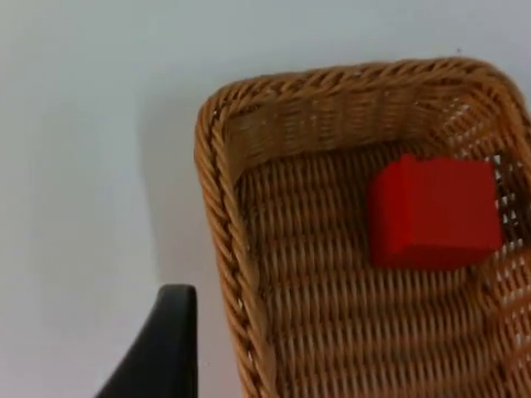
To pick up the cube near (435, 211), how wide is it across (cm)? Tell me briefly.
The width of the cube near (435, 211) is 6.8 centimeters.
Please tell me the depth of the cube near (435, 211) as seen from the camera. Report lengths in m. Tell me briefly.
In camera coordinates, the cube near (435, 211) has a depth of 0.351 meters.
